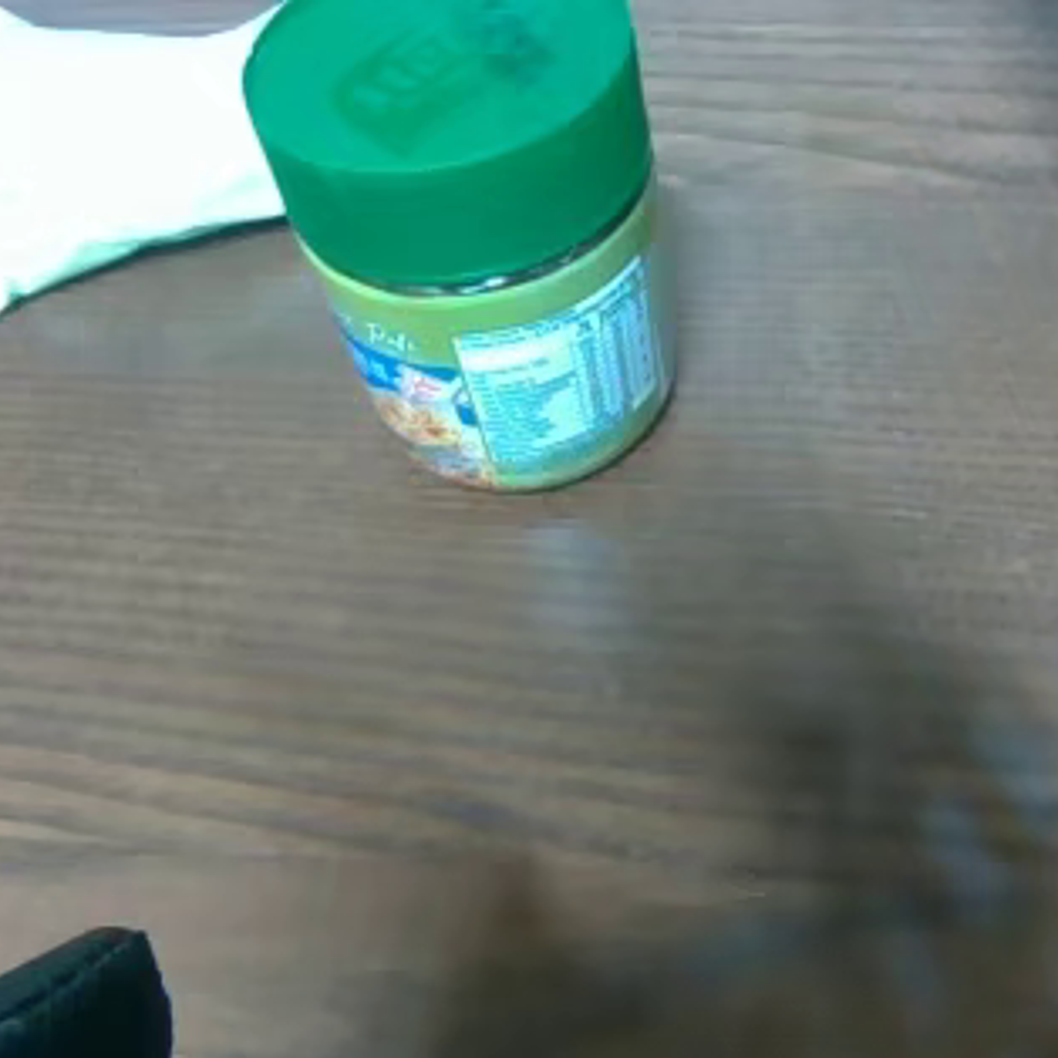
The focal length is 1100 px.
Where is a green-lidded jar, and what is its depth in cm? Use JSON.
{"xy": [449, 112], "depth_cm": 17.5}
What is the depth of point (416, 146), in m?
0.172
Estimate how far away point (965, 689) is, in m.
0.206
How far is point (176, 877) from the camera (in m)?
0.197
